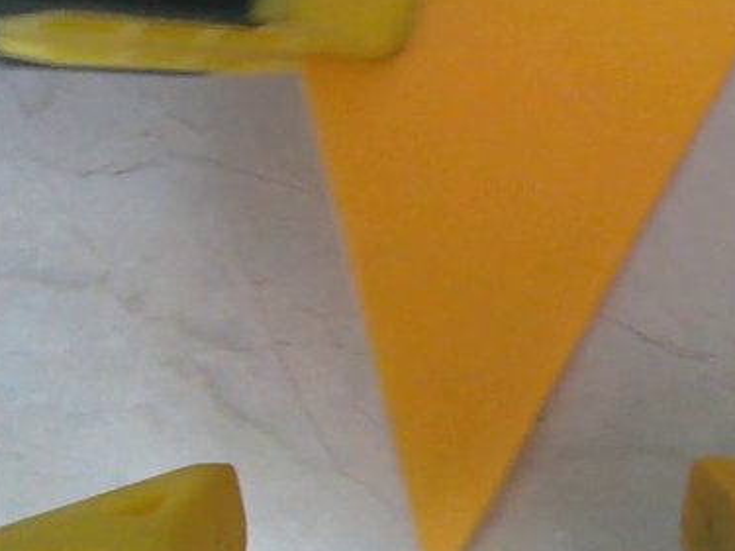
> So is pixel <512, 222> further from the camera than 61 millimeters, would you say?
Yes.
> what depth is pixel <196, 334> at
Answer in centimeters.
The depth is 17.9 centimeters.
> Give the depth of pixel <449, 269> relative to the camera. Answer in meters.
I'd say 0.146 meters.
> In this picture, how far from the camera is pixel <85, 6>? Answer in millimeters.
Roughly 91 millimeters from the viewpoint.
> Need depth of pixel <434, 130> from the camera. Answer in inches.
The camera is 5.7 inches from pixel <434, 130>.
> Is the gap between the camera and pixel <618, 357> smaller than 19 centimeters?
Yes.
